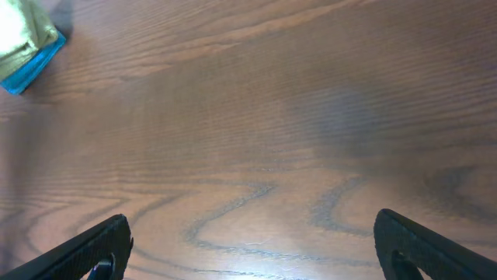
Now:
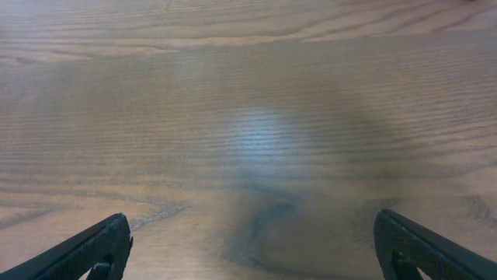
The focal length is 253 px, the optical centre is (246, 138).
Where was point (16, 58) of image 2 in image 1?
[120, 77]
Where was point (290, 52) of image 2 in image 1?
[349, 21]
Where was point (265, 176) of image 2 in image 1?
[336, 155]
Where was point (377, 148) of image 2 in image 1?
[449, 116]
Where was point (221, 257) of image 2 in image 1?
[308, 223]
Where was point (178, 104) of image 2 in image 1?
[251, 97]
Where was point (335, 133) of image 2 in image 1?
[403, 105]
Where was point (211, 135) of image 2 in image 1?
[284, 123]
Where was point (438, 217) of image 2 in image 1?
out of view
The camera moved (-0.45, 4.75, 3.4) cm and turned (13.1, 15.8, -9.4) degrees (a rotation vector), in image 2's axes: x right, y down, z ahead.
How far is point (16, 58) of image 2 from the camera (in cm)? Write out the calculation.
Match in image 1: (120, 77)
Lens distortion: small
Without the rotation = (120, 77) rotated by (-13.1, -15.8, 9.4) degrees = (34, 101)
Disparity in y = 101 − 58 = 43 px
Pixels from centre = 101 − 138 = -37 px
Depth = (focal length × move down − pixels from centre × move ahead) / disparity = (253 × 4.75 − (-37) × 3.4) / 43 = (1201.75 − (-125.8)) / 43 = 1327.55 / 43 = 30.9 cm
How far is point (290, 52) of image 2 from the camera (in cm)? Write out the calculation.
Match in image 1: (349, 21)
Lens distortion: small
Without the rotation = (349, 21) rotated by (-13.1, -15.8, 9.4) degrees = (281, 101)
Disparity in y = 101 − 52 = 49 px
Pixels from centre = 101 − 138 = -37 px
Depth = (focal length × move down − pixels from centre × move ahead) / disparity = (253 × 4.75 − (-37) × 3.4) / 49 = (1201.75 − (-125.8)) / 49 = 1327.55 / 49 = 27.1 cm
